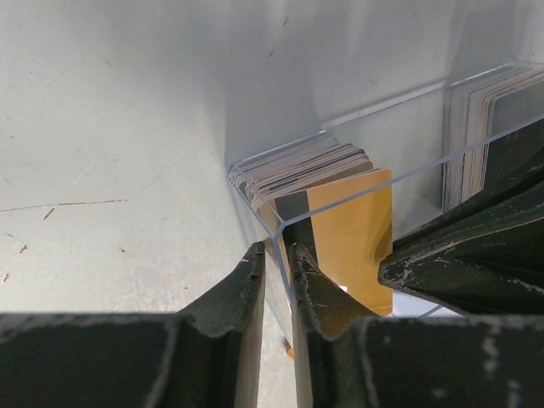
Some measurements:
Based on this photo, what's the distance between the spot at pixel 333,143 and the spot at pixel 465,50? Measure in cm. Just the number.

10.2

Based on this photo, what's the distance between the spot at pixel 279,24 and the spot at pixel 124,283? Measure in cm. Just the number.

14.2

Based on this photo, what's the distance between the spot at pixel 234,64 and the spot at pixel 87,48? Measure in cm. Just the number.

5.6

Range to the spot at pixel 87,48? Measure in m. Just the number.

0.134

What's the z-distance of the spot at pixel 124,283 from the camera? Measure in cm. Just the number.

18.3

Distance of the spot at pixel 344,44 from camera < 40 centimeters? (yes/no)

Yes.

